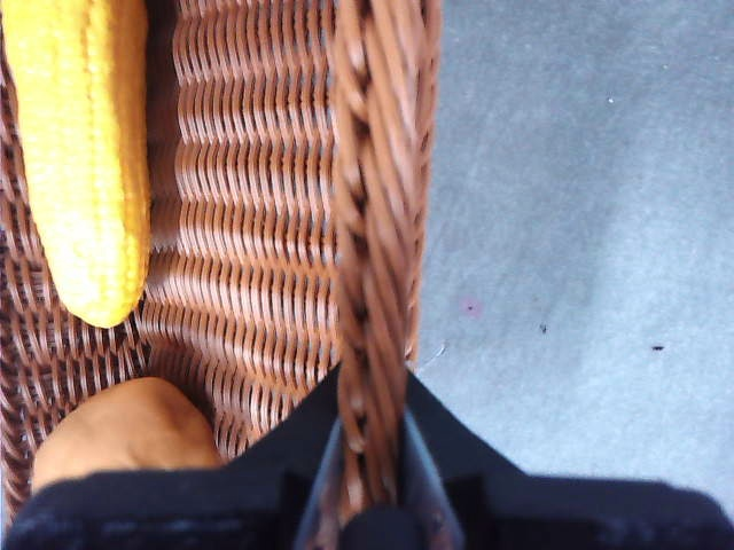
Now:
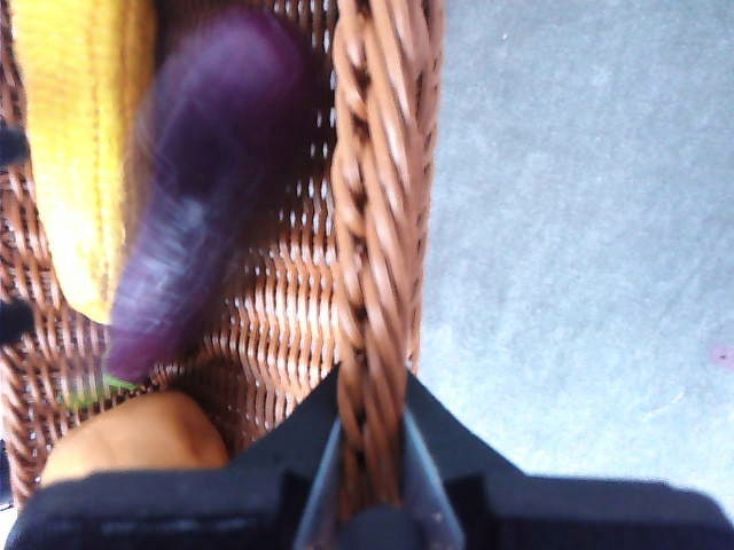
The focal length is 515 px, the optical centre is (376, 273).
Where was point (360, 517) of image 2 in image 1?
on the gripper
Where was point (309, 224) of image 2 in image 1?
moved
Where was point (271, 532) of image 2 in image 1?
on the gripper
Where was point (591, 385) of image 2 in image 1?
hidden
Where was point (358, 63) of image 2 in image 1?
moved
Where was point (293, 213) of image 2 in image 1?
moved
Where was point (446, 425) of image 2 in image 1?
on the gripper
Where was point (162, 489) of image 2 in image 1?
on the gripper
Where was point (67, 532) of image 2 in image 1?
on the gripper
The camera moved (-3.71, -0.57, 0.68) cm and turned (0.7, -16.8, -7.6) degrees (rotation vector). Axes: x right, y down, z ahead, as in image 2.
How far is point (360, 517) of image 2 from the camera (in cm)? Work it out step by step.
Match in image 1: it moves with the camera, so can't triangulate
Estimated depth ≈ 8.1 cm
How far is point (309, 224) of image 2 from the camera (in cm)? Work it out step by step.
Match in image 1: it moved, so can't triangulate
Estimated depth ≈ 16.8 cm
